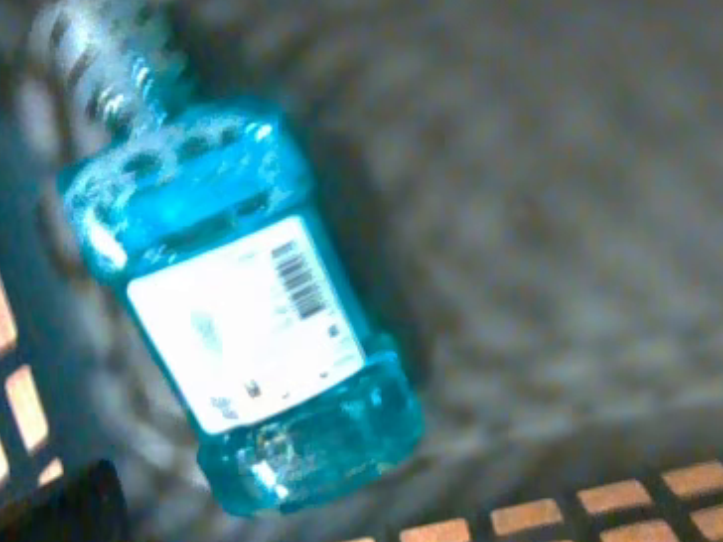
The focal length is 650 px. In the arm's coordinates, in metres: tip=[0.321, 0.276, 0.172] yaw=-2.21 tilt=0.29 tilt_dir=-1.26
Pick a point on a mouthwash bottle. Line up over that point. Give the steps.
Mouthwash bottle: pixel (191, 205)
Spot straight below the gripper: (376, 264)
Gap right in the picture ≈ -0.059 m
Gap up in the picture ≈ 0.027 m
Picture right, in the arm's axes = (cos(yaw), sin(yaw)) = (cos(-2.21), sin(-2.21)) = (-0.597, -0.803)
Picture up, in the arm's axes = (-sin(yaw), cos(yaw)) = (0.803, -0.597)
Move = gap right * picture right + gap up * picture up = -0.059 * (-0.597, -0.803) + 0.027 * (0.803, -0.597) = (0.057, 0.031) m
Target = tip + move = (0.321, 0.276) + (0.057, 0.031) = (0.378, 0.307) m
Distance to move = sqrt(0.057^2 + 0.031^2) = 0.065 m
Lined up already (within 0.02 m)? 0.065 >= 0.02, so no
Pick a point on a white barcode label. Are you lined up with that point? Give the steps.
White barcode label: pixel (239, 312)
Spot straight below the gripper: (376, 264)
Gap right in the picture ≈ -0.046 m
Gap up in the picture ≈ -0.007 m
Picture right, in the arm's axes = (cos(yaw), sin(yaw)) = (cos(-2.21), sin(-2.21)) = (-0.597, -0.803)
Picture up, in the arm's axes = (-sin(yaw), cos(yaw)) = (0.803, -0.597)
Move = gap right * picture right + gap up * picture up = -0.046 * (-0.597, -0.803) + (-0.007) * (0.803, -0.597) = (0.022, 0.041) m
Target = tip + move = (0.321, 0.276) + (0.022, 0.041) = (0.343, 0.317) m
Distance to move = sqrt(0.022^2 + 0.041^2) = 0.047 m
Lined up (within 0.02 m)? 0.047 >= 0.02, so no
